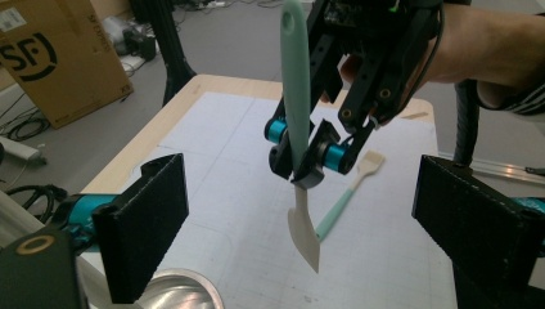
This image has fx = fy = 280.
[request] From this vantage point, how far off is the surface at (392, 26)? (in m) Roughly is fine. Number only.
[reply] 0.15
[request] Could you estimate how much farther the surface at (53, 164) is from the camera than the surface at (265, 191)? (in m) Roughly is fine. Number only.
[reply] 0.99
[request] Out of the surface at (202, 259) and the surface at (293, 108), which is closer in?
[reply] surface at (293, 108)
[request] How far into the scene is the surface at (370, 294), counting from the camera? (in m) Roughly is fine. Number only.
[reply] 0.33
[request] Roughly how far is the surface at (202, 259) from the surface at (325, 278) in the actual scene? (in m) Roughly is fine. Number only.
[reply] 0.16
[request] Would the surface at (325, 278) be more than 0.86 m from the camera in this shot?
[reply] No.
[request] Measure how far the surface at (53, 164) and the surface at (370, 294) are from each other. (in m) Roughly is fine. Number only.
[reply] 1.68
